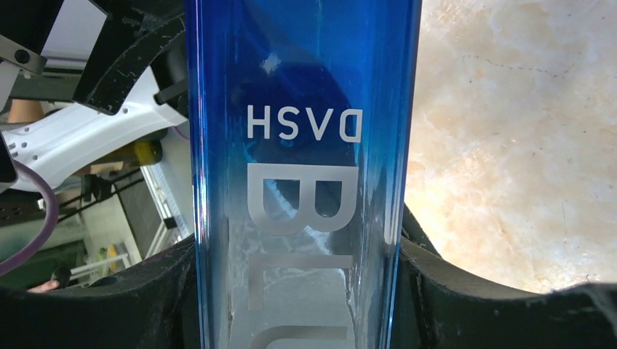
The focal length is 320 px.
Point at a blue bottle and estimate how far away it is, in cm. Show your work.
Pixel: (303, 63)
Edges: (193, 174), (404, 174)
Apparent size = 404 - 193 = 211 px
True size ≈ 5.8 cm
Distance from the camera = focal length × true size / apparent size = 320 × 5.8 / 211 = 8.8 cm
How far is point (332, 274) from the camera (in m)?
0.088
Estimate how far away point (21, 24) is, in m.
0.143
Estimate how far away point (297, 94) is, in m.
0.082
